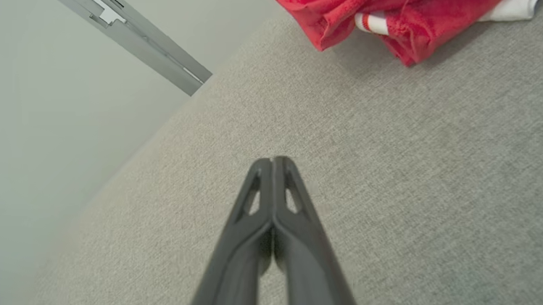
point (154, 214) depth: 32 centimetres
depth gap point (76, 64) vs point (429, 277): 47 centimetres
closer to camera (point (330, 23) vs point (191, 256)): point (330, 23)
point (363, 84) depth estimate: 23 centimetres
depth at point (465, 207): 15 centimetres
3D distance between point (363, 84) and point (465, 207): 10 centimetres
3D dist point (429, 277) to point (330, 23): 13 centimetres
